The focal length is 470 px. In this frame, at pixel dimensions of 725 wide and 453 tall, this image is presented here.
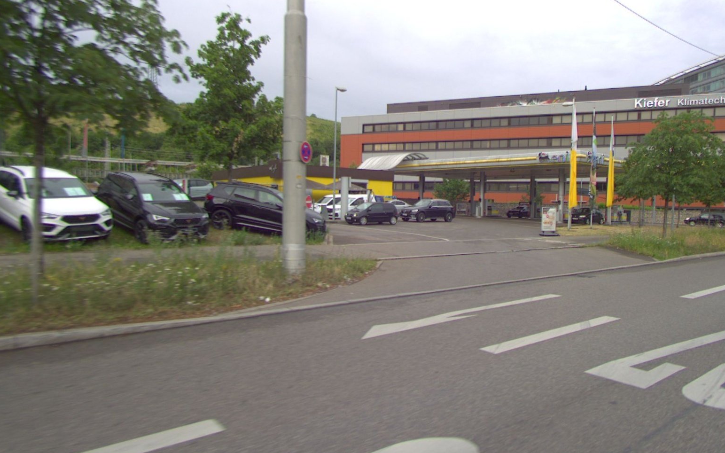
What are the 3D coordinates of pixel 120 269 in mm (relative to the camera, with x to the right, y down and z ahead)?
(-3960, 667, 7937)

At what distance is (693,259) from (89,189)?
19.8m

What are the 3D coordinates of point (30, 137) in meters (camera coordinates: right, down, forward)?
(-4.96, -1.29, 7.26)

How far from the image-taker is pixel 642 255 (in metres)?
16.6

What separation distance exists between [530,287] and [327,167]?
1292 inches

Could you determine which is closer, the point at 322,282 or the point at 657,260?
the point at 322,282

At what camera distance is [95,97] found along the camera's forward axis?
287 inches

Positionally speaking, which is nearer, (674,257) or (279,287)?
(279,287)

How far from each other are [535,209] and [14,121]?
5278cm

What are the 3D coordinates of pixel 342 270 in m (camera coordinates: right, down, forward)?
(-0.41, 0.91, 10.10)

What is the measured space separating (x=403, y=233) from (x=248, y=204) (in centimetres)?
847

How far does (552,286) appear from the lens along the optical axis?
32.1ft

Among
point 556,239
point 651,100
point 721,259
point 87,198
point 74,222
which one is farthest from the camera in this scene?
point 651,100

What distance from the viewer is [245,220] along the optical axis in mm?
16146

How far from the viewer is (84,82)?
7106mm

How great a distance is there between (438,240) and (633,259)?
270 inches

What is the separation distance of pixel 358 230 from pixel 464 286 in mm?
13775

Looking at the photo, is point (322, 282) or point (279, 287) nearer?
point (279, 287)

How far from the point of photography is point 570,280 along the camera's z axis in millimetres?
10762

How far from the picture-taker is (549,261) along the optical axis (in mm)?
13937

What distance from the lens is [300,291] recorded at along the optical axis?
8399 mm

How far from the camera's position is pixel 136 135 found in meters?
7.22

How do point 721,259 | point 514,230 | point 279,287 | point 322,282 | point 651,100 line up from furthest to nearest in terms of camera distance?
point 651,100 → point 514,230 → point 721,259 → point 322,282 → point 279,287
